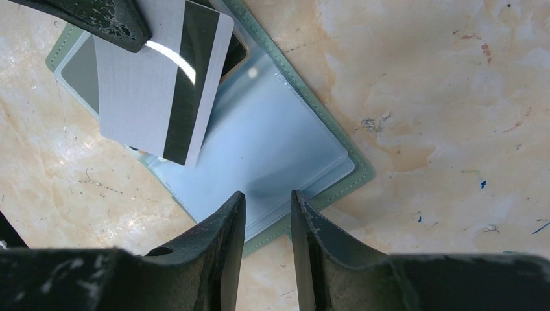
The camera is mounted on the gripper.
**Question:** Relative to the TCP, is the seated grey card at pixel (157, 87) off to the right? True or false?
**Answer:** false

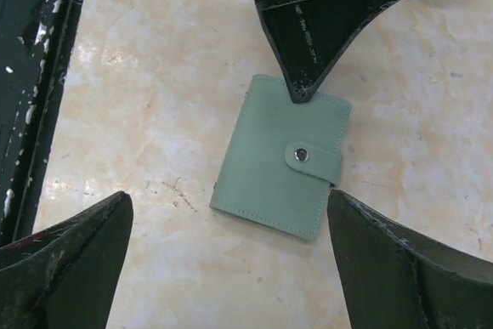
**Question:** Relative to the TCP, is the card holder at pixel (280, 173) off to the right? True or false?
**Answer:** true

